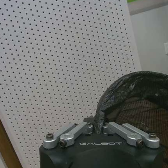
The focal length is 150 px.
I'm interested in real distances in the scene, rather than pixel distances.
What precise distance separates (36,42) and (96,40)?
198 millimetres

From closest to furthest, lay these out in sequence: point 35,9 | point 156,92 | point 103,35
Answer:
point 156,92 < point 35,9 < point 103,35

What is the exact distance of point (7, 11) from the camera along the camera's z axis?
47.4 centimetres

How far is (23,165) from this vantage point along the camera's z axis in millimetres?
567

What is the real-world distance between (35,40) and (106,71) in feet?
0.856

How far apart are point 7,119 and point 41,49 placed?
0.873 feet

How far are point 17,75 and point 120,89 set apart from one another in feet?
1.270

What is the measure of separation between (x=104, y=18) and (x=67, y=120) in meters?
0.382

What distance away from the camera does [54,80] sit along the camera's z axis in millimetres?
530

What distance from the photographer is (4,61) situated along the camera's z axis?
49.7 centimetres

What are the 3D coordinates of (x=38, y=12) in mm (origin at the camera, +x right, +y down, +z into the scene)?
(-143, -225, 488)

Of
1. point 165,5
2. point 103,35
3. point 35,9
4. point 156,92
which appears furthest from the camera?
point 165,5

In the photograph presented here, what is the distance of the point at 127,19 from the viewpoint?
1.757ft

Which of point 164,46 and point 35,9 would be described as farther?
point 164,46

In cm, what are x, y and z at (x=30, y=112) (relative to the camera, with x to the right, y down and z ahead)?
(-18.5, 9.9, 53.6)

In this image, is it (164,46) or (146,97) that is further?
(164,46)

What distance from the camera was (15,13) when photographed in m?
0.478

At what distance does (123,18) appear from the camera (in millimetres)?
532

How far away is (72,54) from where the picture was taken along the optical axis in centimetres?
52.6

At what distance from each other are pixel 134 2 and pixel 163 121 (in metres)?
1.015

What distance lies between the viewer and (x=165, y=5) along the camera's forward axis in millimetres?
1080

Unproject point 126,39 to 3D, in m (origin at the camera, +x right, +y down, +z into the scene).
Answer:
(0.153, -0.160, 0.545)
